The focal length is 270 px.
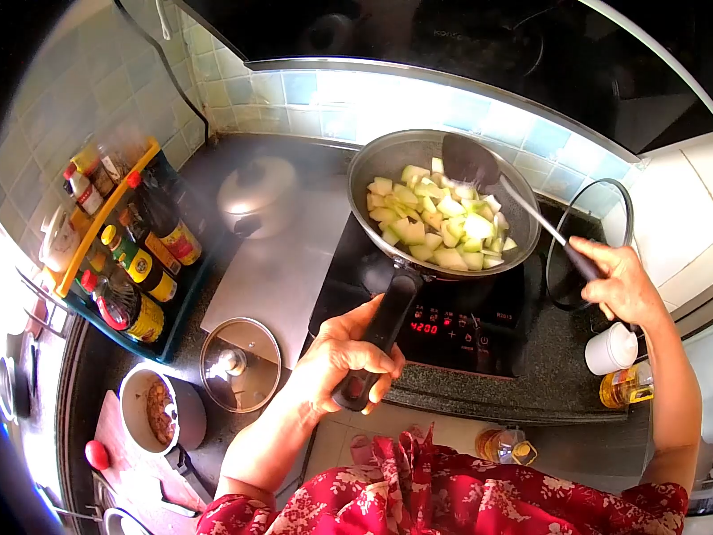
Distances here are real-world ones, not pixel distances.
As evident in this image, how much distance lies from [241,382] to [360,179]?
1.610 ft

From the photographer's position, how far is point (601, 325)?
44.4 cm

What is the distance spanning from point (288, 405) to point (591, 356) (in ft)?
2.13

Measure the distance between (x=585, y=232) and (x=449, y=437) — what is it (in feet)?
3.55

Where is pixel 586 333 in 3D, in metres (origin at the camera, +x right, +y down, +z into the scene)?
(0.563, 0.168, 0.486)

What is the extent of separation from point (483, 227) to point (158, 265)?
2.094ft

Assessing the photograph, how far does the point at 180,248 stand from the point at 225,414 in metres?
0.37

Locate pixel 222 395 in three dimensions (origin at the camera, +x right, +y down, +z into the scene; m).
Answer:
(-0.285, 0.258, 0.473)

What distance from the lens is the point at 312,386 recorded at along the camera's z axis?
0.22m

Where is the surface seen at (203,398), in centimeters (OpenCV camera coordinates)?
(-32.5, 26.3, 45.4)

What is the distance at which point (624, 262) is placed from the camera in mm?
173

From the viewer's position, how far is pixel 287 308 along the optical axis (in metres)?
0.53

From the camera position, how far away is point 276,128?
0.71 metres

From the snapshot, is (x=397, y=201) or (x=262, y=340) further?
(x=262, y=340)

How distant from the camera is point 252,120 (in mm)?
696

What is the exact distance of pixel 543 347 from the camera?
48.6 cm

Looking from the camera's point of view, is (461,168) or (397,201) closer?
(461,168)

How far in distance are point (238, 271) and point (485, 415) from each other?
2.012ft

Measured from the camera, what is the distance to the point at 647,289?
0.15 metres

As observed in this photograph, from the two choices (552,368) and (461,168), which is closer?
(461,168)

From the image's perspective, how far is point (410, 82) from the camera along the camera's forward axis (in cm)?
47.6
